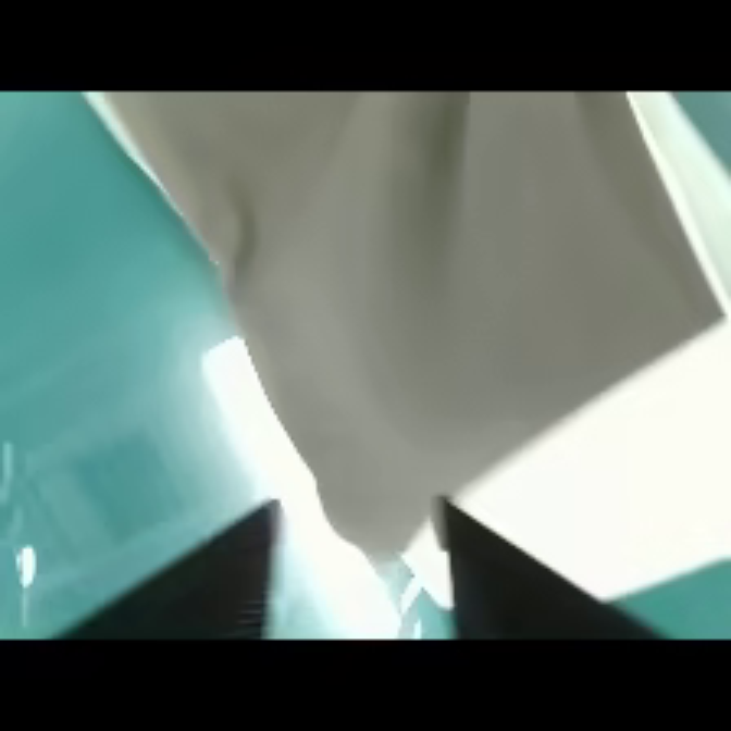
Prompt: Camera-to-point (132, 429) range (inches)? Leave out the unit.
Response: 16.5

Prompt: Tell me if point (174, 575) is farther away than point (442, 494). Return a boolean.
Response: false

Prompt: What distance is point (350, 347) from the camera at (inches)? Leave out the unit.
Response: 15.2

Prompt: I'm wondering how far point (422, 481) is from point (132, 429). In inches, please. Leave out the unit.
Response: 6.4

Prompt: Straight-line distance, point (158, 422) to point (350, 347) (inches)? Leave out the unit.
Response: 4.6

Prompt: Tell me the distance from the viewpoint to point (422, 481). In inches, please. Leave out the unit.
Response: 15.4

